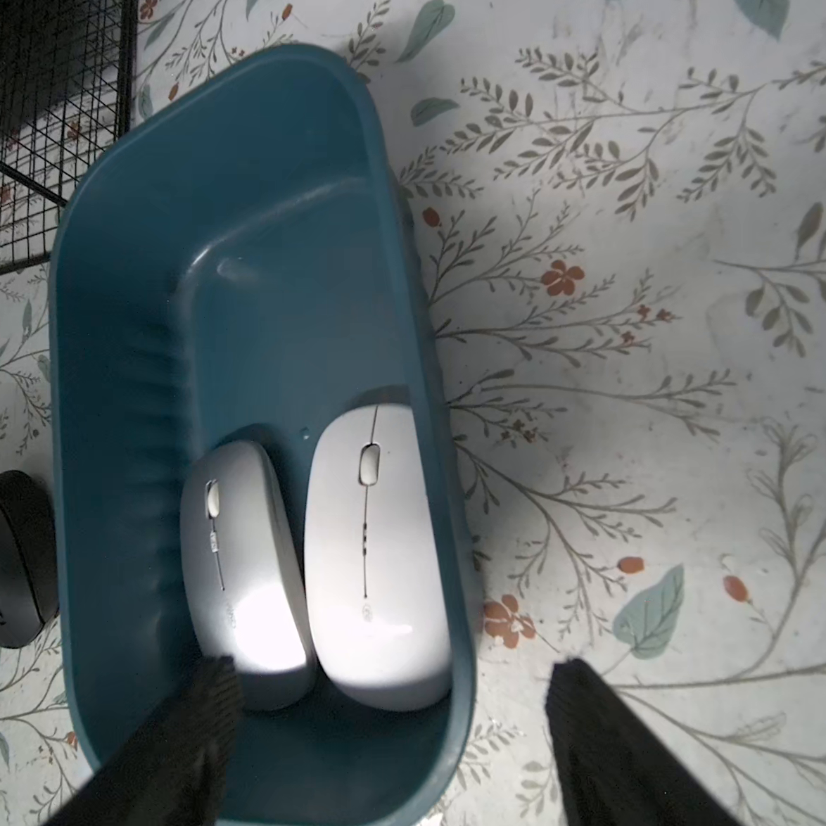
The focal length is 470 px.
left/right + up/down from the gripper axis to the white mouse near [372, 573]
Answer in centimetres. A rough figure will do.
Move 1 cm left and 4 cm down.

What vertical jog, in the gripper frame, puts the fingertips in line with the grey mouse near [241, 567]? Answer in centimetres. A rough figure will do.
Move the gripper 6 cm down.

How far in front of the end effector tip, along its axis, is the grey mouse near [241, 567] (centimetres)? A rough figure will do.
The grey mouse near [241, 567] is 9 cm ahead.

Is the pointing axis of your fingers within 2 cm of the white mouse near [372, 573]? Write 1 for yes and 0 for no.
0

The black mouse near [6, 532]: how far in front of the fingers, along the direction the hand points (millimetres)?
I'd say 152 mm.

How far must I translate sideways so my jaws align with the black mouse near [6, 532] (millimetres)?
228 mm left or so.

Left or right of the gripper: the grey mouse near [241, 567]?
Left, I think.

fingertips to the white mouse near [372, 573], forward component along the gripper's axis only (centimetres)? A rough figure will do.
7 cm forward.

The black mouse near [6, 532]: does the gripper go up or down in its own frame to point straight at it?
Shift down.

